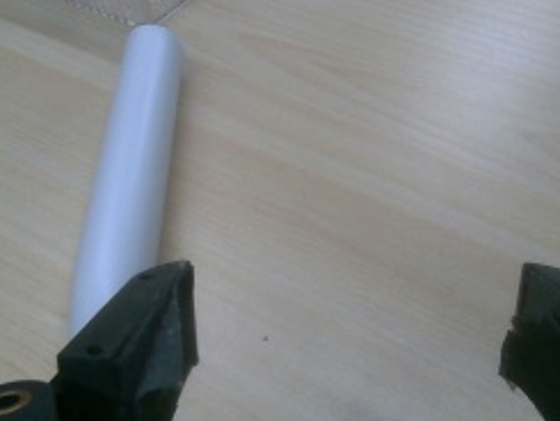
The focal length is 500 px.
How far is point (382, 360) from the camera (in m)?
0.155
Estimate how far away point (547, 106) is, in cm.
21.9
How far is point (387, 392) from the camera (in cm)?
14.9
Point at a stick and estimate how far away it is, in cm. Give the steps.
Location: (129, 170)
Edge pixels: (97, 176), (166, 191)
Size in the image = √((166 − 97)² + (191 − 176)²) = 71 px
True size ≈ 2.4 cm
Distance from the camera = focal length × true size / size in the image = 500 × 2.4 / 71 = 16.9 cm
